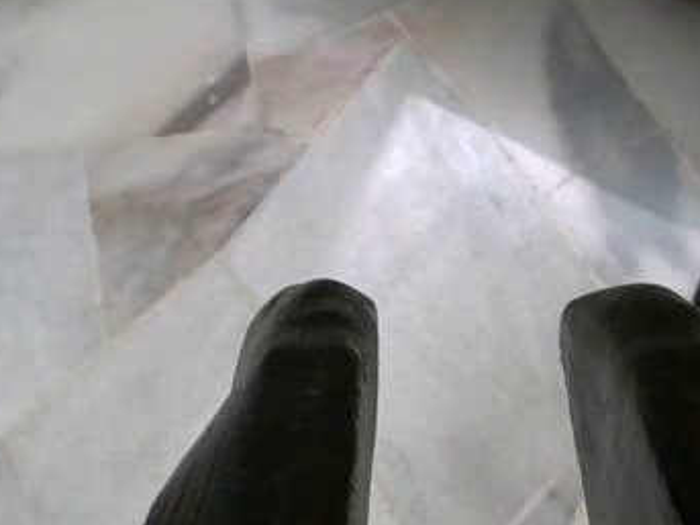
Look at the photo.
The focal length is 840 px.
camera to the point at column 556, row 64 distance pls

~625 millimetres

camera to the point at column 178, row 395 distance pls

~680 millimetres

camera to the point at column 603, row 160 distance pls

~609 millimetres

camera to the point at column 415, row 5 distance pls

~659 millimetres

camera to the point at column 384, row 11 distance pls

~666 millimetres

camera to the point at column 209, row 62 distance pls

~703 millimetres

